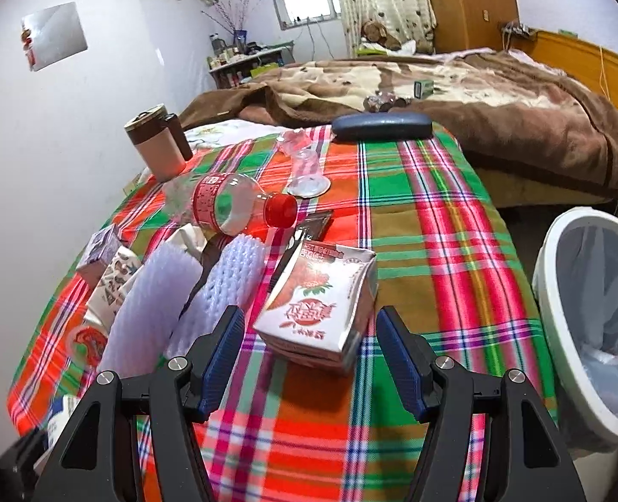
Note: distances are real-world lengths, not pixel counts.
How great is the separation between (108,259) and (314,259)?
0.249 meters

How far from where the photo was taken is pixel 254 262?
0.192 m

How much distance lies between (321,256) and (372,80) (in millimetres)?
1029

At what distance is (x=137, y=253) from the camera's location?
0.894 ft

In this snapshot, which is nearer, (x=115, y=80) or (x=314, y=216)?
(x=314, y=216)

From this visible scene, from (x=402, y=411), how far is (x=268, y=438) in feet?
0.241

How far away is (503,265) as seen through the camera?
0.155 meters

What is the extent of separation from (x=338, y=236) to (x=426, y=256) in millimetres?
74

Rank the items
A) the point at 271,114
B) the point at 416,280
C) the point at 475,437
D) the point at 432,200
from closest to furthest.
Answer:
the point at 475,437 → the point at 416,280 → the point at 432,200 → the point at 271,114

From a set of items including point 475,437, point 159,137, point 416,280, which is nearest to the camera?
point 475,437

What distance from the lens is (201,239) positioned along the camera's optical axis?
0.203 metres

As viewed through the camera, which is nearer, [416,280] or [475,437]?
[475,437]

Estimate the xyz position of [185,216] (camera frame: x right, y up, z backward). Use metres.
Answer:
(-0.122, 0.034, -0.241)

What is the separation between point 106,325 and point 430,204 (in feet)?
1.015

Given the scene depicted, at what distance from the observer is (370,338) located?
5.94 inches

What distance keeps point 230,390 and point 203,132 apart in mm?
782

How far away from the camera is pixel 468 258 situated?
0.552 ft

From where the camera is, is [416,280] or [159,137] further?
[159,137]

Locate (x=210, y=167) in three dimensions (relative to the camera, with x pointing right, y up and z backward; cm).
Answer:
(-16.3, 13.7, -39.9)

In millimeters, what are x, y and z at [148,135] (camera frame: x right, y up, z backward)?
(-273, 196, -357)

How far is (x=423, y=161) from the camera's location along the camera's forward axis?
271mm

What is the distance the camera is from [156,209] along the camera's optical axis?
34.7cm

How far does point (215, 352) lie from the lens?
83 millimetres
